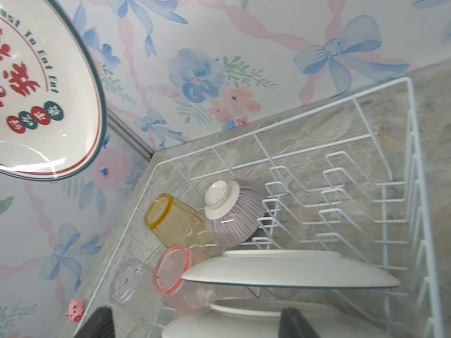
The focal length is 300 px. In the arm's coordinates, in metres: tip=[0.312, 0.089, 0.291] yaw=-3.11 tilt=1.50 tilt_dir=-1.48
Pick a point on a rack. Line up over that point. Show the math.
Rack: at (333, 162)
Going straight down, the gripper lands: below the image
Offset right in the image ~ 0.062 m
Offset up in the image ~ 0.329 m
Image right, in the arm's axes = (cos(yaw), sin(yaw)) = (cos(-3.11), sin(-3.11)) = (-1.000, -0.032)
Image up, in the arm's axes = (-sin(yaw), cos(yaw)) = (0.032, -1.000)
Move = offset right * image right + offset up * image up = 0.062 * (-1.000, -0.032) + 0.329 * (0.032, -1.000) = (-0.051, -0.331) m
Goal = tip + move = (0.312, 0.089) + (-0.051, -0.331) = (0.261, -0.242) m
Distance to move = sqrt((-0.051)**2 + (-0.331)**2) = 0.335 m
Lined up before the move (within 0.02 m)? 0.335 >= 0.02, so no
